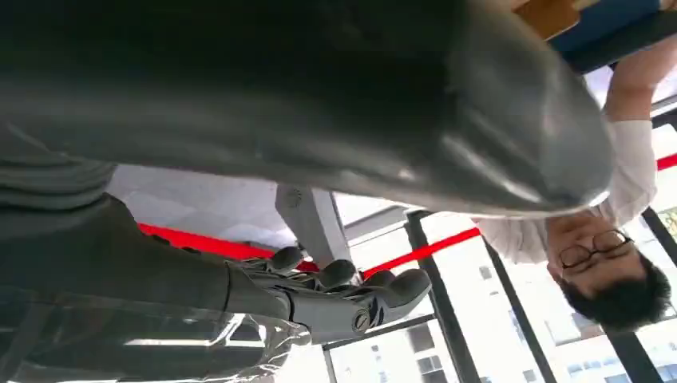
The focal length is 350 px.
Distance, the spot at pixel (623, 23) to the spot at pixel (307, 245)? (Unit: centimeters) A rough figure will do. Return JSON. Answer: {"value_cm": 109}
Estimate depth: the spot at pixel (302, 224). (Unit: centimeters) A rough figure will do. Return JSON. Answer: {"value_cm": 138}
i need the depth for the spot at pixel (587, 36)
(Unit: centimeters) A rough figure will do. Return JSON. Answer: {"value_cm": 57}
